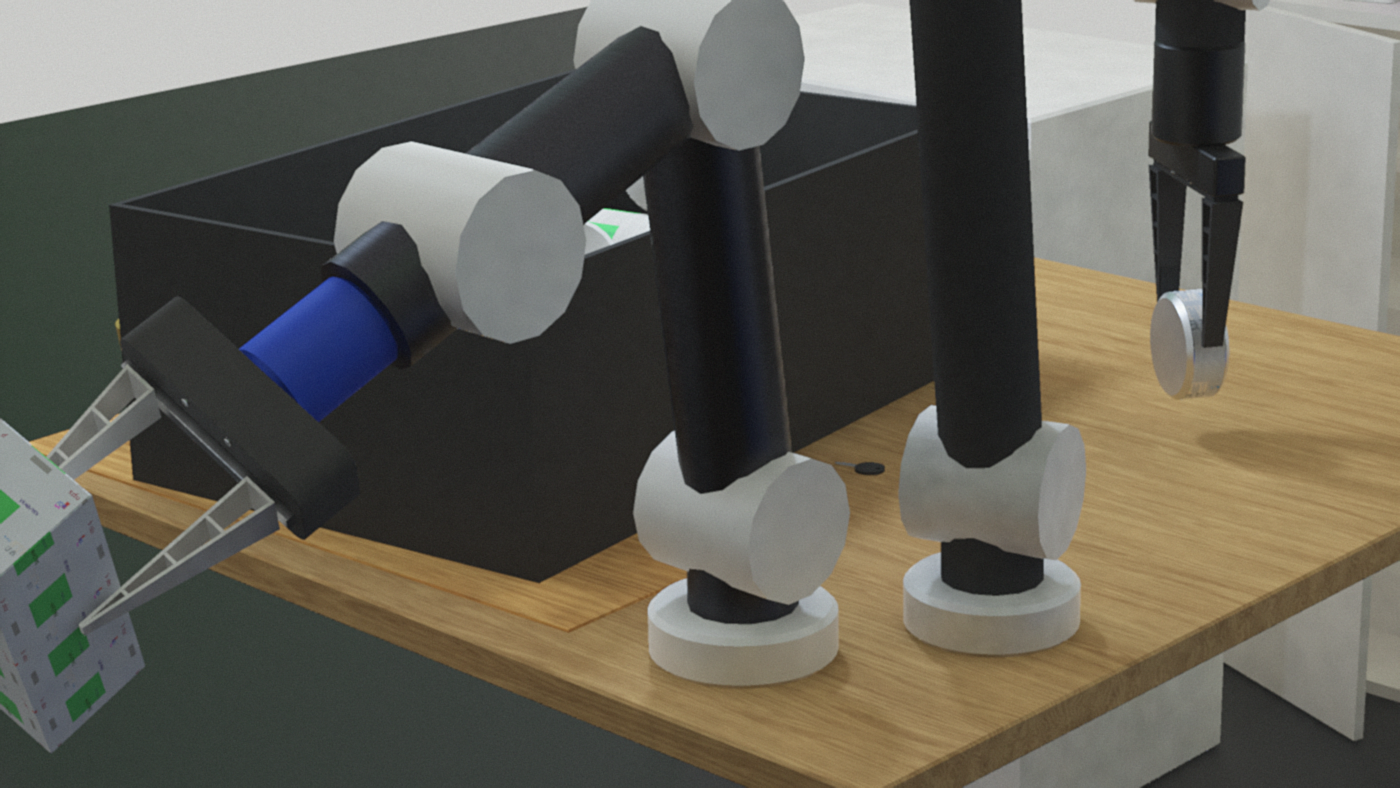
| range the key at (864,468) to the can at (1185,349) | 26 cm |
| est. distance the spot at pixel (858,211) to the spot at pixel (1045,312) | 40 cm |
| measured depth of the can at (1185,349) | 220 cm |
